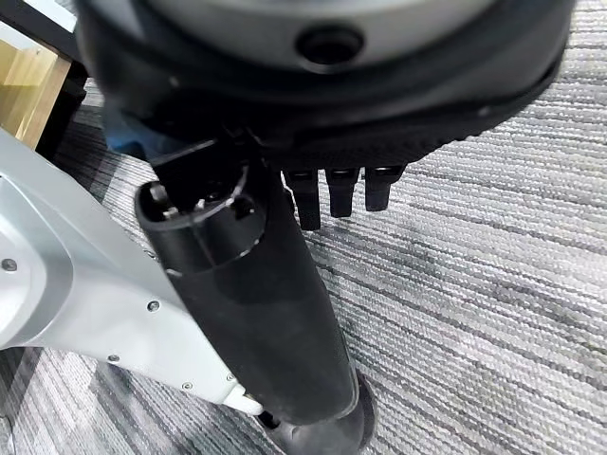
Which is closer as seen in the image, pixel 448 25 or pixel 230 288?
pixel 448 25

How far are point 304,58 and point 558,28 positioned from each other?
0.04 metres

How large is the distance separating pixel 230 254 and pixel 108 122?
35mm

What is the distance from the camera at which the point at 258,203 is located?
0.205 ft

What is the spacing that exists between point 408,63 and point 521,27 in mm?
15

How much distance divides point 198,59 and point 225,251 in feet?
0.12

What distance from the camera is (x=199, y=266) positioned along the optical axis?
62 millimetres

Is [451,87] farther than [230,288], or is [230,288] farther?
[230,288]

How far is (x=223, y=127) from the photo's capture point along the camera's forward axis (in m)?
0.05

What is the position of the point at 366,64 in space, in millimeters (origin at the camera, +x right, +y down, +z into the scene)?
(9, -25, 42)

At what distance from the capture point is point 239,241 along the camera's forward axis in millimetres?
62

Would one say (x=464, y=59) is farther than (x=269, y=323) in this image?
No

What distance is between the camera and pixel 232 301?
71 millimetres

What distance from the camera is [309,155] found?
0.06 meters

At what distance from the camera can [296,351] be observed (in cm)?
8.6

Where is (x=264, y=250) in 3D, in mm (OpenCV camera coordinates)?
(-9, 4, 68)

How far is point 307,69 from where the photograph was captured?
0.04 metres
